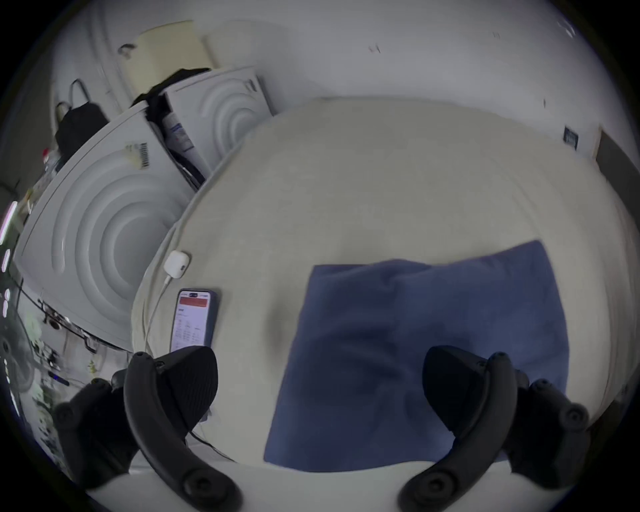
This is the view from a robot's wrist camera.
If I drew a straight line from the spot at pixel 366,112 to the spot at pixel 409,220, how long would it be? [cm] around 39.2 cm
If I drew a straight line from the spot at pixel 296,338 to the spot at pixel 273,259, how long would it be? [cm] around 9.3 cm
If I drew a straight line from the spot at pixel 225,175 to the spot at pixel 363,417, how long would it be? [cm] around 48.2 cm
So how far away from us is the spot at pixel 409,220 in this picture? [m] around 0.187 m
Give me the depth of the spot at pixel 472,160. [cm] around 21.0 cm
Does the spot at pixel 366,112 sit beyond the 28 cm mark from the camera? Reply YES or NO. YES
